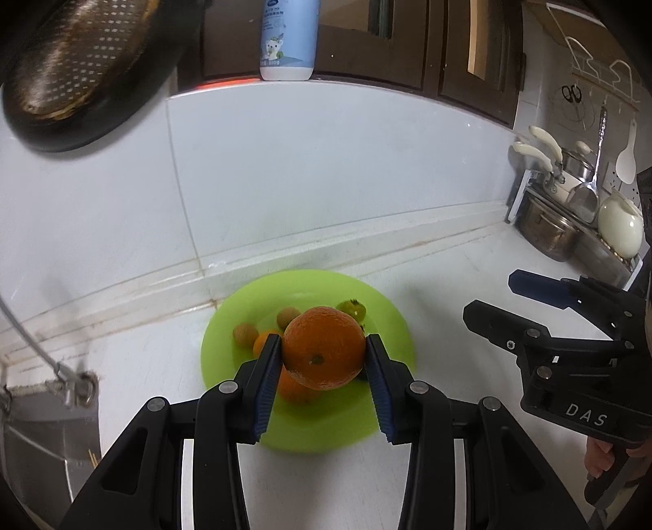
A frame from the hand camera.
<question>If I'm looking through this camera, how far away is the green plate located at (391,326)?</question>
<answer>Around 0.264 meters</answer>
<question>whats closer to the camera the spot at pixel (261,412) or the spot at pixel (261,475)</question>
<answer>The spot at pixel (261,412)</answer>
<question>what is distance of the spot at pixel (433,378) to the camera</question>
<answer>Around 0.233 meters</answer>
